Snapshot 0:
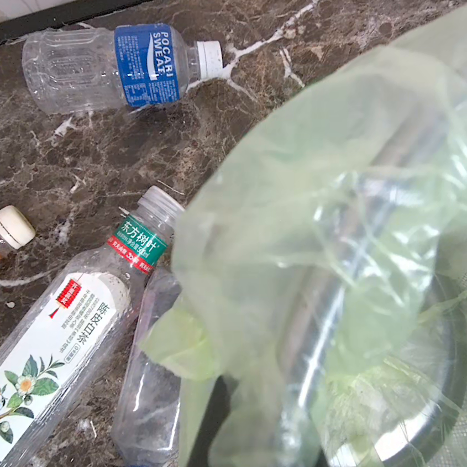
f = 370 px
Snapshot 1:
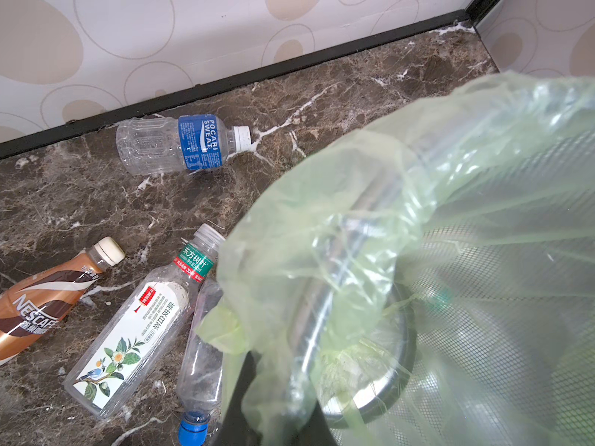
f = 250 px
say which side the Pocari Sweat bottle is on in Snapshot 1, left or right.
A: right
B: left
B
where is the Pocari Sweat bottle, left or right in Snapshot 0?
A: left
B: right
A
